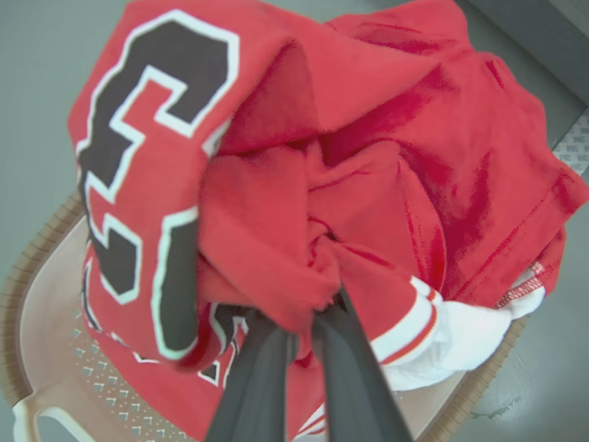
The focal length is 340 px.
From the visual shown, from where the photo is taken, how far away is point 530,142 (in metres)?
0.18

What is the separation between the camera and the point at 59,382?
191 mm

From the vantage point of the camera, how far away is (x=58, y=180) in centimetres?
34.3

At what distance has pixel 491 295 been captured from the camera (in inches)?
7.38

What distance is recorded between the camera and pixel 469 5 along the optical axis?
0.36m

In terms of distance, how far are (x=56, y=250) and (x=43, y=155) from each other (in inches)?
9.30

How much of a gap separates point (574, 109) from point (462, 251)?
31.1cm

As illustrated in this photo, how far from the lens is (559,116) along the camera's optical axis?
14.32 inches

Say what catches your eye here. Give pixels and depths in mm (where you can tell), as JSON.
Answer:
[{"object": "brown-rimmed basket", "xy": [34, 330], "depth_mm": 185}, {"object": "jersey", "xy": [151, 144]}]

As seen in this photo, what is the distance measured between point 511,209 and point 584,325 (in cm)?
26.4

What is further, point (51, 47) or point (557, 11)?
point (51, 47)

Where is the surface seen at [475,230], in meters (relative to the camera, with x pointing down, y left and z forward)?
(0.006, -0.100, 0.188)

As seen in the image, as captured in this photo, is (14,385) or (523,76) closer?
(14,385)

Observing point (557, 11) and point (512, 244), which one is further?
point (557, 11)

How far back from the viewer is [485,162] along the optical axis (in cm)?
18.1

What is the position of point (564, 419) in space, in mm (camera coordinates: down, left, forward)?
(198, -268, 331)

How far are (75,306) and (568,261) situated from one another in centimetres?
44.3

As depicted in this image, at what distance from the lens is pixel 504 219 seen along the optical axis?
0.18 m
